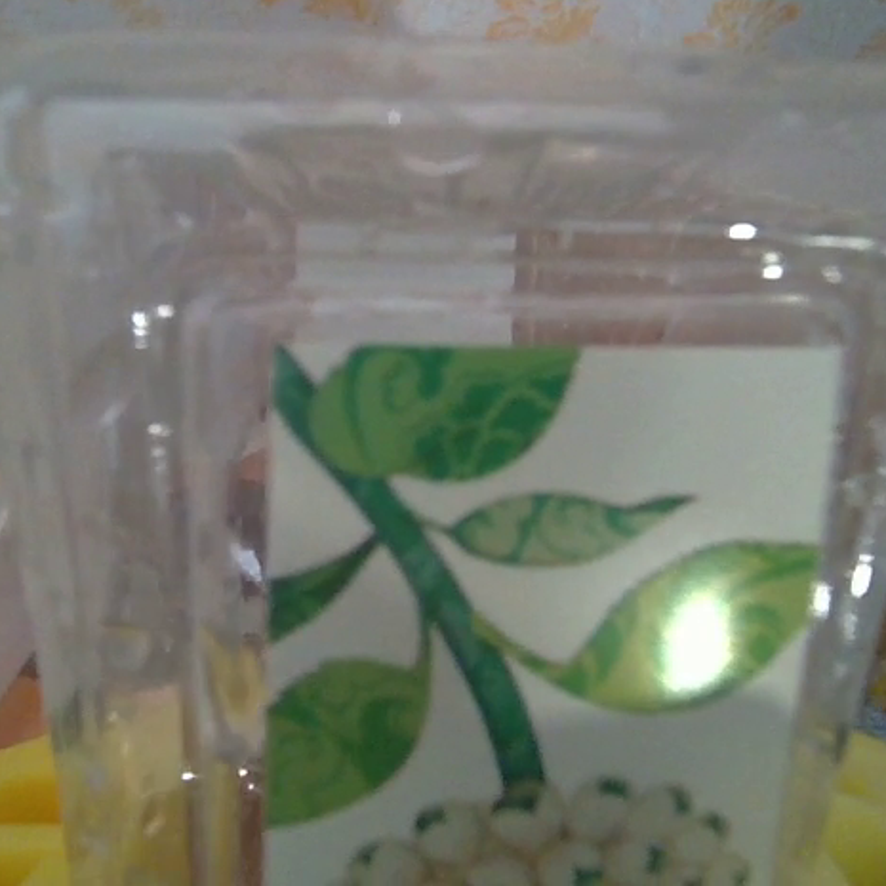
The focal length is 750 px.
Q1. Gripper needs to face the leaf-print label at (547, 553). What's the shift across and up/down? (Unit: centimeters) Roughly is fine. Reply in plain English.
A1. Go 1cm to the right and 5cm up.

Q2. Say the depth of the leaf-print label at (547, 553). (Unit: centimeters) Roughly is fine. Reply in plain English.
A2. I'd say 4cm.

